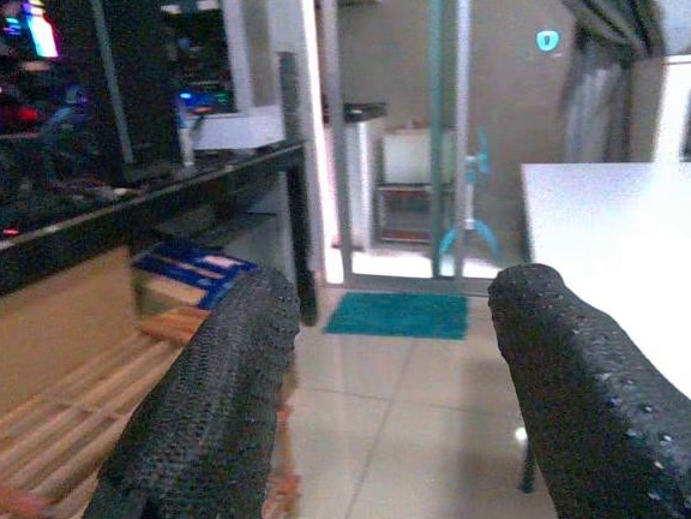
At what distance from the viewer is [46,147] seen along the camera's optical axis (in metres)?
0.878

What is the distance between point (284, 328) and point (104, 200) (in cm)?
89.6

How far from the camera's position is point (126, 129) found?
34.74 inches

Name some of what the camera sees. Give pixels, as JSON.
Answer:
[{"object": "teal mat", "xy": [398, 315]}]

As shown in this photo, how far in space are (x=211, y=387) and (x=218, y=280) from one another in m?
1.016

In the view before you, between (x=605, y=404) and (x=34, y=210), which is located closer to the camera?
(x=605, y=404)

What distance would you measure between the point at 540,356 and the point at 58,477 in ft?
2.160

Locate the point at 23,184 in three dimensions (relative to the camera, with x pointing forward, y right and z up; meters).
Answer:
(0.883, -0.581, 0.135)

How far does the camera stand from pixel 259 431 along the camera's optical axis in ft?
0.248

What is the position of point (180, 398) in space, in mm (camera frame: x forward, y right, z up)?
(65, -22, -19)

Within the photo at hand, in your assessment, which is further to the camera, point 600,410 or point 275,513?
point 275,513

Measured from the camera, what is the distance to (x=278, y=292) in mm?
96

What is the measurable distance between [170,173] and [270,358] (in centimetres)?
104.5

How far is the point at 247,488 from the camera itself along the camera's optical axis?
7.0 centimetres

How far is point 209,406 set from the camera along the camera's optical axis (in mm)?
64

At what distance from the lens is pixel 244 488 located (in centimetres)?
6.8

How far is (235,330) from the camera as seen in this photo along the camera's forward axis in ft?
0.257

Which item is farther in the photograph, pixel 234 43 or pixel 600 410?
pixel 234 43
